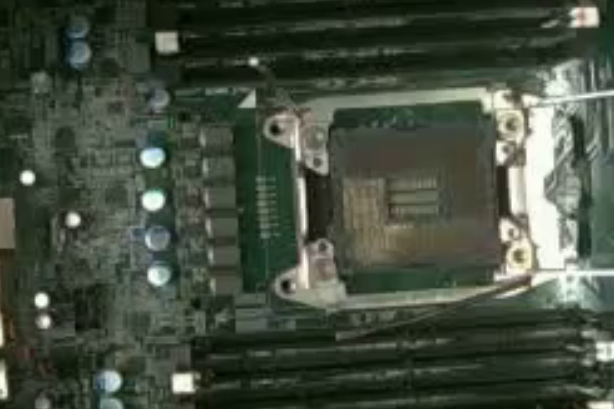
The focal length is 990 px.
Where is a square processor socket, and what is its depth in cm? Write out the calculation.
Pixel: (412, 184)
Edges: (334, 200), (494, 189)
Size in the image = sqrt((494 - 334)^2 + (200 - 189)^2) = 160 px
Physical size ≈ 5.7 cm
Distance = focal length * physical size / size in the image = 990 * 5.7 / 160 = 35.3 cm
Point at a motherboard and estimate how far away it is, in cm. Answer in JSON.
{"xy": [402, 239], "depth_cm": 35.2}
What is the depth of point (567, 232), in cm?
34.7
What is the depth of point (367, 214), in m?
0.351
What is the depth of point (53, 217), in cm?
35.1
